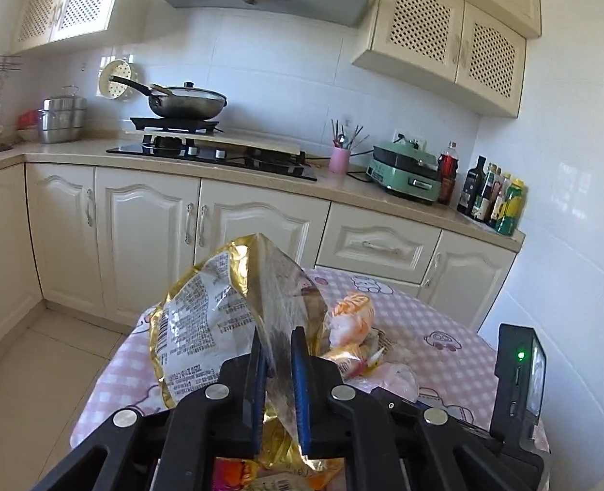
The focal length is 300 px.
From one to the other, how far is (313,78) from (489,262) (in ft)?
3.628

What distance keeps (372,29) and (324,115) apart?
1.631 feet

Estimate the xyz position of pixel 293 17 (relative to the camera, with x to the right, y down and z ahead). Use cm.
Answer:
(-1.4, -109.6, 112.8)

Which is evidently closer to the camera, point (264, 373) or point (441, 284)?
point (264, 373)

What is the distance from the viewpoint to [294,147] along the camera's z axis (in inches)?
41.23

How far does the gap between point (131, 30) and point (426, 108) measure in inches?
59.78

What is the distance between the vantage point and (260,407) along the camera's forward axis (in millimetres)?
75

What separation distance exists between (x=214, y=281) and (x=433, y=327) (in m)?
0.434

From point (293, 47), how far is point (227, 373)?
1.477 m

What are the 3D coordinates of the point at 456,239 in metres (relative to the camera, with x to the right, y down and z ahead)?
(0.555, -0.025, 0.972)

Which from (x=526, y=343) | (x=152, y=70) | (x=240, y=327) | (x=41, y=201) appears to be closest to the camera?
(x=240, y=327)

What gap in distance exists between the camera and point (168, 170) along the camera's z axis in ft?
2.776

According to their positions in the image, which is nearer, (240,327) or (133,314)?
(240,327)

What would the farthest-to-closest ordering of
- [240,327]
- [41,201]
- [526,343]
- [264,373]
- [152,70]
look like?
[152,70] > [41,201] > [526,343] > [240,327] > [264,373]

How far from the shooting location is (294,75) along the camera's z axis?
1248 millimetres

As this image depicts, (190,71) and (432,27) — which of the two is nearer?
(432,27)

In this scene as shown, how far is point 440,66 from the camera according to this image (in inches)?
37.75

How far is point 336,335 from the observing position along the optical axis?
306 millimetres

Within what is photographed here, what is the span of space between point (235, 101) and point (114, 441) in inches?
57.38

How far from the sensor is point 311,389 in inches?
3.17

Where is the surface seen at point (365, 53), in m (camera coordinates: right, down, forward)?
(0.267, -0.765, 0.996)

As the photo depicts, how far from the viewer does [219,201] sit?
2.944ft

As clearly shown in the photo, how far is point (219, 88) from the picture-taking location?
4.117 ft
